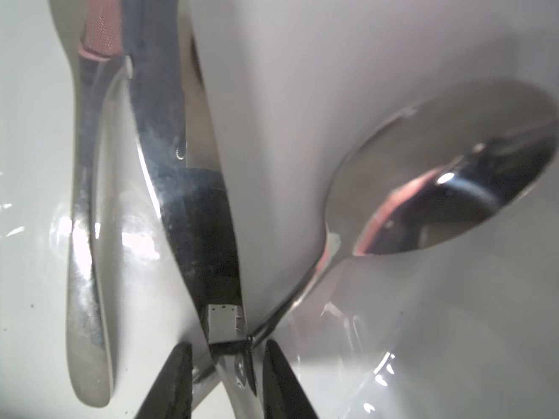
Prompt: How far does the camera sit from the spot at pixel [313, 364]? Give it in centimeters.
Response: About 10.1 centimeters.

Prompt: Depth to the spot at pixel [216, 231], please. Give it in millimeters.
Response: About 75 millimeters.

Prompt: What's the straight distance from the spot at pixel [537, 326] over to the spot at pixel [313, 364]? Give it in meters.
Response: About 0.058 meters.

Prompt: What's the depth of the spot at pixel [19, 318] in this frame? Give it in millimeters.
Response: About 81 millimeters.

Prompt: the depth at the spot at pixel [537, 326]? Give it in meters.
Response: About 0.079 meters.

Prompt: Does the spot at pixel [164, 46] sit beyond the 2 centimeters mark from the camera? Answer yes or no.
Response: Yes.

